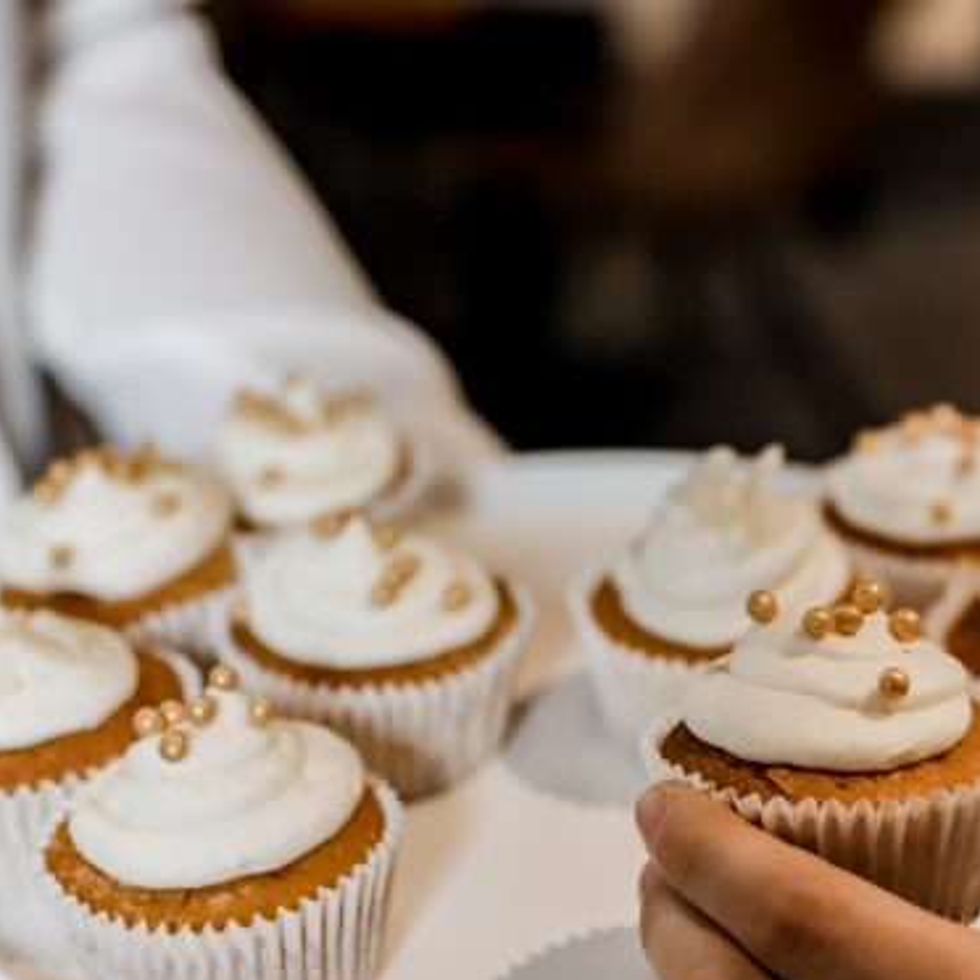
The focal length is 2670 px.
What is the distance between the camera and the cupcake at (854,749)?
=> around 48 cm
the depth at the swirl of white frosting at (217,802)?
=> around 50 cm
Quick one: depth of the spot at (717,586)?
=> around 58 cm
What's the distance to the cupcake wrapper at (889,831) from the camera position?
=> around 48 cm
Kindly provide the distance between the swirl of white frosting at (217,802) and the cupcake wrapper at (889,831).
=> around 12 cm
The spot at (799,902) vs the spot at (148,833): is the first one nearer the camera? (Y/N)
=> Y
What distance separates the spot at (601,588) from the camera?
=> around 61 cm
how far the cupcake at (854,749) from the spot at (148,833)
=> around 13 cm
